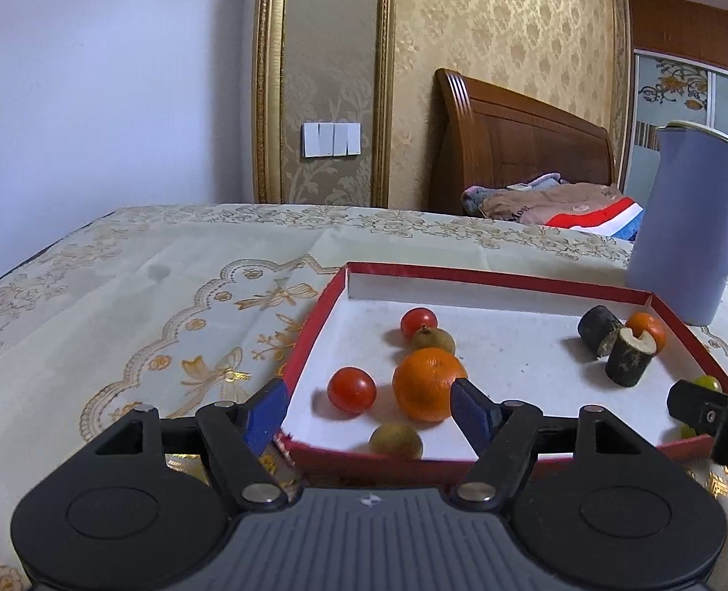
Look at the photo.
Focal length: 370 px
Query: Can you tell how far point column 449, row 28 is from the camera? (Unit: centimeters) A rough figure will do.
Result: Close to 102 cm.
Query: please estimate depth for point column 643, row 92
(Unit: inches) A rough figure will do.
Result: 91 in, roughly.
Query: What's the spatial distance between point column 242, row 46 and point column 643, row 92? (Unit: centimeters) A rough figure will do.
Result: Looks like 361 cm.
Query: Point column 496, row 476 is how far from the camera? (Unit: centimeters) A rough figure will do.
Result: Roughly 6 cm from the viewpoint.
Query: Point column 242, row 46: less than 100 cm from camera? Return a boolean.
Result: True
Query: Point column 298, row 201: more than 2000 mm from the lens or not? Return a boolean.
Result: False
